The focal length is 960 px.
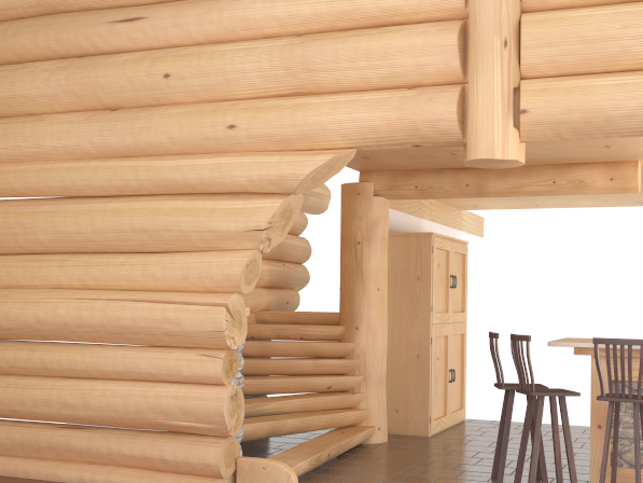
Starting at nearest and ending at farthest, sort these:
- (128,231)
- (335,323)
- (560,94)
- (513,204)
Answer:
(560,94)
(128,231)
(335,323)
(513,204)

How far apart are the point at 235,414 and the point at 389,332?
13.4 ft

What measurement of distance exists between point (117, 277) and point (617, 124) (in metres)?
4.19

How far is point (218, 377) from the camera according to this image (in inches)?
298

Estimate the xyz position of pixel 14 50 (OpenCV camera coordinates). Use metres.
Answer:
(-2.76, -1.71, 8.63)

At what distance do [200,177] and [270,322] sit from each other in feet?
12.0

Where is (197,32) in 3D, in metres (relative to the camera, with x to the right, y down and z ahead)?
(-1.02, -1.71, 7.94)

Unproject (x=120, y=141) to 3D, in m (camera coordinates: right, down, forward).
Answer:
(-1.70, -0.84, 8.06)

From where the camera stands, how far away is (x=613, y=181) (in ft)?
32.2

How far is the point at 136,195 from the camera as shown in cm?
820

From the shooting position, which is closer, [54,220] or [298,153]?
[298,153]

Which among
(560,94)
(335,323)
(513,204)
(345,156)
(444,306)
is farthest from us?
(513,204)

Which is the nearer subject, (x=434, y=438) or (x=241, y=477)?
(x=241, y=477)

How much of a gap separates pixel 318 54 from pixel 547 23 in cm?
173

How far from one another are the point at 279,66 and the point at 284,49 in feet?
0.45

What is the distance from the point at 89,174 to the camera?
8.20 m

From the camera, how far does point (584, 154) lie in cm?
940

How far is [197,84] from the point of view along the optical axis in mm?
7849

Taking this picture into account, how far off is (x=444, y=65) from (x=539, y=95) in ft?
2.45

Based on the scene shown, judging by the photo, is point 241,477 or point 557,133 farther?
point 241,477

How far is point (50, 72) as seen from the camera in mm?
8362

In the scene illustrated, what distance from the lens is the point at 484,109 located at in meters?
6.83

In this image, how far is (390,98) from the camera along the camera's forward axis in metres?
7.21
